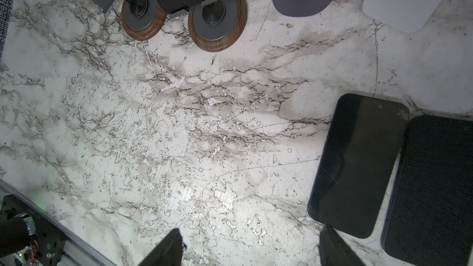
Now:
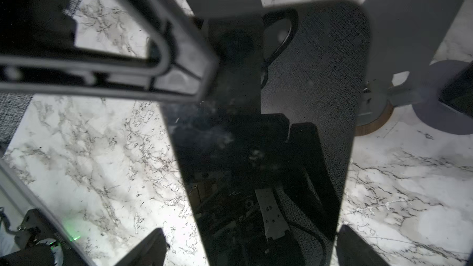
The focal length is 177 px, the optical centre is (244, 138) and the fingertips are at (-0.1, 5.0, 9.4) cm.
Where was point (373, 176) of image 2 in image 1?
[252, 76]
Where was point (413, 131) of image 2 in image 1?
[276, 26]
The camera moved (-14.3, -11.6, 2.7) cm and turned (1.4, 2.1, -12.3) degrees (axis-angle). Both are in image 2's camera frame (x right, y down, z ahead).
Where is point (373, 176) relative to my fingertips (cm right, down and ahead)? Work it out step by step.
In image 1: (252, 76)
Lens distortion: small
With the camera's turn undone = (252, 76) rotated by (-1.4, -2.1, 12.3) degrees = (258, 83)
Disparity in x = 258 − 373 = -115 px
Pixels from centre = 258 − 244 = 14 px
Depth = (focal length × move right − pixels from centre × move ahead) / disparity = (177 × (-14.3) − 14 × 2.7) / (-115) = (-2531.1 − 37.8) / (-115) = -2568.9 / (-115) = 22.3 cm
Right of the camera ≈ 16.4 cm
Down from the camera ≈ 4.6 cm
From the fingertips = (right, down, depth) − fingertips = (16.4, 4.6, 22.3) − (-0.1, 5.0, 9.4) = (16.5, -0.4, 12.9) cm
Between the fingers? no
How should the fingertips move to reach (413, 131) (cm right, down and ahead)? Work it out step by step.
In image 1: (276, 26)
Lens distortion: small
With the camera's turn undone = (276, 26) rotated by (-1.4, -2.1, 12.3) degrees = (291, 41)
Disparity in x = 291 − 413 = -122 px
Pixels from centre = 291 − 244 = 47 px
Depth = (focal length × move right − pixels from centre × move ahead) / disparity = (177 × (-14.3) − 47 × 2.7) / (-122) = (-2531.1 − 126.9) / (-122) = -2658 / (-122) = 21.8 cm
Right of the camera ≈ 20.8 cm
Down from the camera ≈ -0.7 cm
From the fingertips = (right, down, depth) − fingertips = (20.8, -0.7, 21.8) − (-0.1, 5.0, 9.4) = (20.9, -5.7, 12.4) cm
Between the fingers? no
